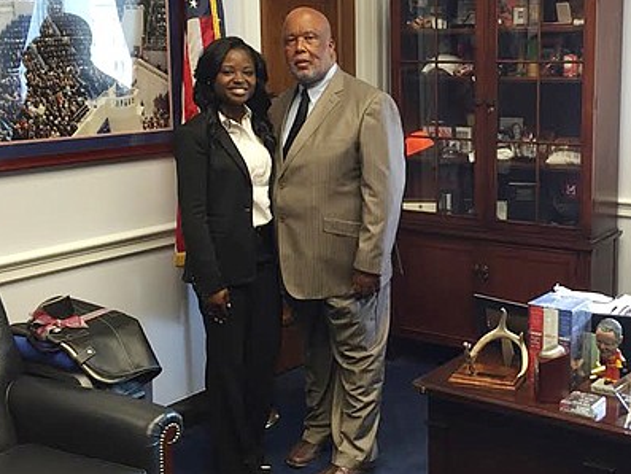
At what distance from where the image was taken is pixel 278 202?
3253 millimetres

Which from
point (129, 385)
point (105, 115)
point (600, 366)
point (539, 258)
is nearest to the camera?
point (600, 366)

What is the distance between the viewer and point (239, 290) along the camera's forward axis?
10.7ft

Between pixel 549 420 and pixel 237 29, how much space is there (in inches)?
91.2

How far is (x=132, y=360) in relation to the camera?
2899 mm

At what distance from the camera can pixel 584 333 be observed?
2.22m

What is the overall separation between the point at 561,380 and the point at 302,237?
127 centimetres

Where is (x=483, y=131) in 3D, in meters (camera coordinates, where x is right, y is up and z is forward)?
(0.73, 0.46, 4.15)

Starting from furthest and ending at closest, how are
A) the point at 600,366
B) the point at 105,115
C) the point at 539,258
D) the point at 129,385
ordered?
the point at 539,258 > the point at 105,115 > the point at 129,385 > the point at 600,366

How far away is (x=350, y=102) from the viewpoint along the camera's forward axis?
319cm

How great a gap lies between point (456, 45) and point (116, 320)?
210 centimetres

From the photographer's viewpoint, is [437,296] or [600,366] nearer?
[600,366]

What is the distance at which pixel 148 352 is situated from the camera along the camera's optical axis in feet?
9.69

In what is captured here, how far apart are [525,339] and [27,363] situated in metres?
1.53

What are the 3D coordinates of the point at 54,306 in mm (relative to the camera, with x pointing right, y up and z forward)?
(-800, -214, 3021)

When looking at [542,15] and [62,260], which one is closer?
[62,260]

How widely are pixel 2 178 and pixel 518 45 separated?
2.17 metres

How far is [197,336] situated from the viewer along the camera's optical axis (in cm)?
391

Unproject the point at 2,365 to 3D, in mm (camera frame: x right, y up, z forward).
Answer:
(-903, -371, 2847)

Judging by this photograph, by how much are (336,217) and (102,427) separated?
1049 mm

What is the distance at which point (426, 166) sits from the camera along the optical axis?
4.45 m

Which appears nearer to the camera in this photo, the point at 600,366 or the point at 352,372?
the point at 600,366

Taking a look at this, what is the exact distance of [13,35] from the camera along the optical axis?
3117 mm
